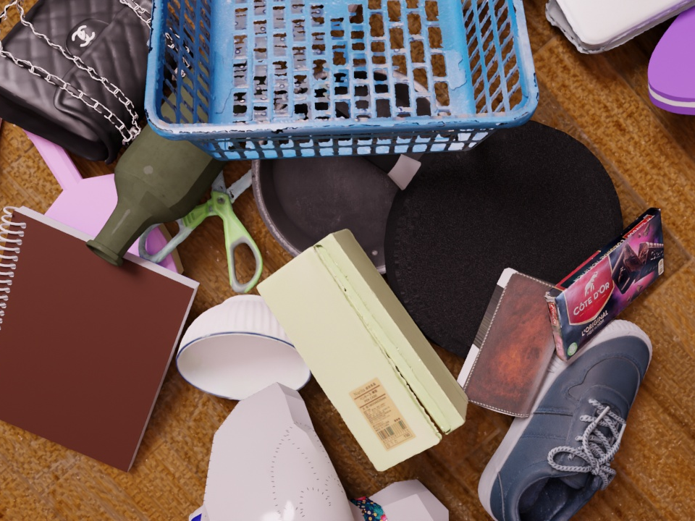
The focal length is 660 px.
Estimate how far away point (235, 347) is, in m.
0.567
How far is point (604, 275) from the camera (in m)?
0.587
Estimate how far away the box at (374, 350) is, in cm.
55.8
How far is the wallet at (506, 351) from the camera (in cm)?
59.1
